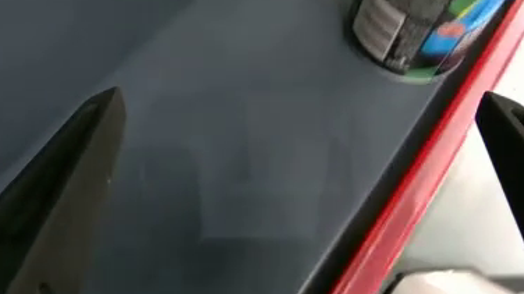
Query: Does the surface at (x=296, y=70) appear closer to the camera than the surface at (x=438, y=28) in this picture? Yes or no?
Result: No
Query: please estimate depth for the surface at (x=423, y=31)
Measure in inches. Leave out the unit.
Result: 7.9
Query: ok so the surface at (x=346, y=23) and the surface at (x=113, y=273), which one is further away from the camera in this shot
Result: surface at (x=346, y=23)
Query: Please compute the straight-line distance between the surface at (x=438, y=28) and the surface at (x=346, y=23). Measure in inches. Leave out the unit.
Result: 2.4
